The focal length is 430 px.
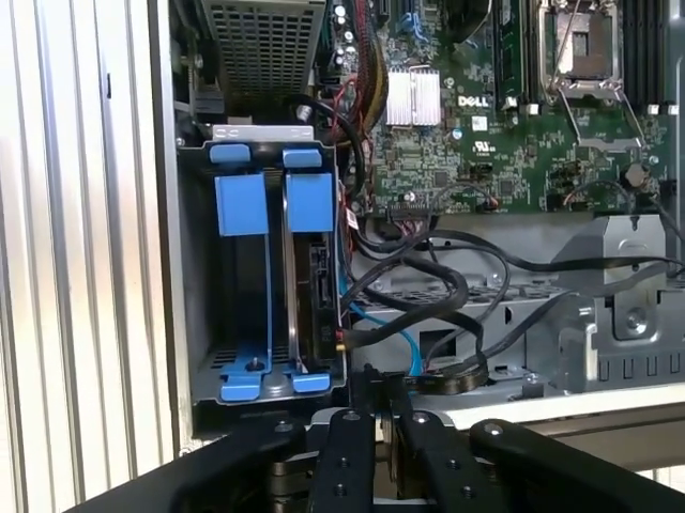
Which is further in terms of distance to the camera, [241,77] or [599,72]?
[599,72]

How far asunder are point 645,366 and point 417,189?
0.674ft

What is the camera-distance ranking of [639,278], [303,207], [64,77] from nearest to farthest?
[303,207] → [639,278] → [64,77]

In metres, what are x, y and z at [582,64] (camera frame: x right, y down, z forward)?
(0.209, -0.171, 0.362)

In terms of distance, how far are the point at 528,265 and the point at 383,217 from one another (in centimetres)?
12.6

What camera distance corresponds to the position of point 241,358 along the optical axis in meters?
0.23

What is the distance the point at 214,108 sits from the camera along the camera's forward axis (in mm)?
199

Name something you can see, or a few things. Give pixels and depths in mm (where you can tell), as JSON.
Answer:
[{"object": "black connector", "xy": [455, 376]}, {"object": "thin blue wire", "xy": [414, 357]}, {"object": "disk", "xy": [317, 289], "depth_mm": 197}]

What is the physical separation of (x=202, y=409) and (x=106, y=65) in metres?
0.28

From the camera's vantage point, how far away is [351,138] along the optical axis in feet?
0.87

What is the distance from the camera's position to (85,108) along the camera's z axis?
31.6cm

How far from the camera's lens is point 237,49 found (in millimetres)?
220

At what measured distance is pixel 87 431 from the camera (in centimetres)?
32.0

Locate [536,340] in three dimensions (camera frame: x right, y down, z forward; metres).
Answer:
(0.121, 0.049, 0.261)

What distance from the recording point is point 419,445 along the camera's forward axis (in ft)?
0.30

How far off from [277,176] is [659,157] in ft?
1.22

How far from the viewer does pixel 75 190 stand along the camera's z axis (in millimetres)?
315

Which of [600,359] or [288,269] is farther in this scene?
[600,359]
